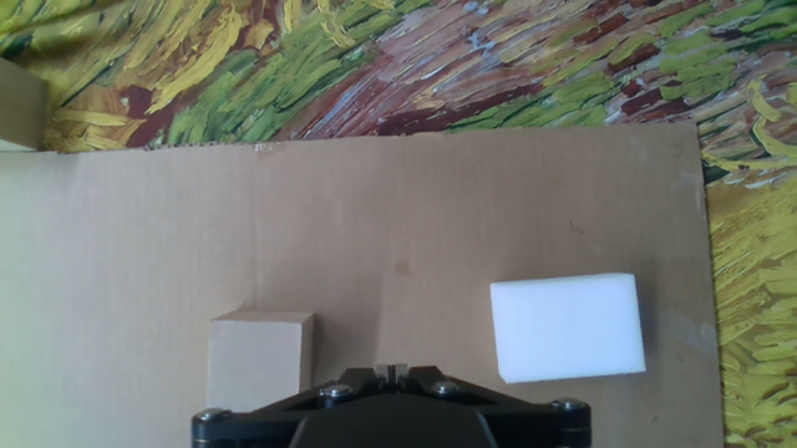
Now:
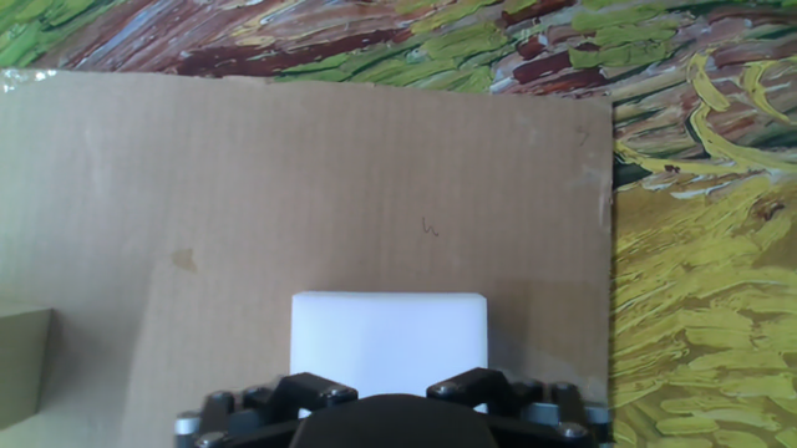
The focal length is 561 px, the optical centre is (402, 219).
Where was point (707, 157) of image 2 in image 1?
[768, 156]
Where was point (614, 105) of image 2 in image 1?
[697, 124]
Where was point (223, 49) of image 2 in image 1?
[408, 113]
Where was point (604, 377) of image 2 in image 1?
[713, 323]
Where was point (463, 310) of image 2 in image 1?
[617, 285]
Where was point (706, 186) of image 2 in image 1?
[769, 177]
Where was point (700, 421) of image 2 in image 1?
[784, 348]
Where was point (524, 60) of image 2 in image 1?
[628, 97]
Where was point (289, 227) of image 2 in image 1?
[473, 237]
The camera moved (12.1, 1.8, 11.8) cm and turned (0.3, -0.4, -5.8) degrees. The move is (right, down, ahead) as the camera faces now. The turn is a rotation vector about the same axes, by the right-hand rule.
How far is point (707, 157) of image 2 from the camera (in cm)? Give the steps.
Same point in image 1: (768, 156)
Lens distortion: small
With the camera's turn undone = (768, 156) rotated by (-0.3, 0.4, 5.8) degrees = (778, 196)
Shift in x = 778 - 707 = 71 px
Pixels from centre = 778 - 402 = 376 px
Depth = (focal length * move right - pixels from centre * move ahead) / shift = (561 * 12.1 - 376 * 11.8) / 71 = (6788.1 - 4436.8) / 71 = 2351.3 / 71 = 33.1 cm
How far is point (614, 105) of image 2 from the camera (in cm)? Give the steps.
Same point in image 1: (697, 124)
Lens distortion: small
With the camera's turn undone = (697, 124) rotated by (-0.3, 0.4, 5.8) degrees = (710, 157)
Shift in x = 710 - 614 = 96 px
Pixels from centre = 710 - 402 = 308 px
Depth = (focal length * move right - pixels from centre * move ahead) / shift = (561 * 12.1 - 308 * 11.8) / 96 = (6788.1 - 3634.4) / 96 = 3153.7 / 96 = 32.9 cm
